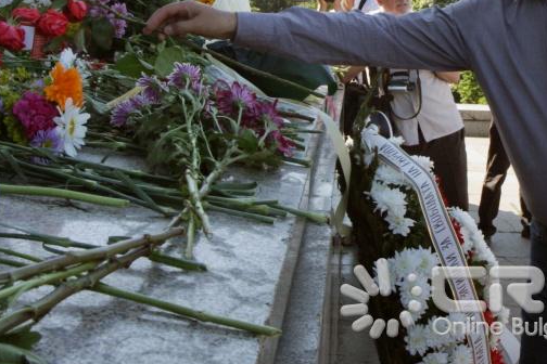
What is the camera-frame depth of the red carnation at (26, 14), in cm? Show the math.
Edges: (13, 16), (40, 16)
True span across the view ~ 9.3 cm
Span in pixels = 40 - 13 = 27 px
Focal length ~ 840 px
Depth = focal length * true span / span in pixels = 840 * 9.3 / 27 = 289.3 cm
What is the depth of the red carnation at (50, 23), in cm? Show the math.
Edges: (38, 18), (67, 30)
True span across the view ~ 10.5 cm
Span in pixels = sqrt((67 - 38)**2 + (30 - 18)**2) = 31 px
Depth = focal length * true span / span in pixels = 840 * 10.5 / 31 = 284.5 cm
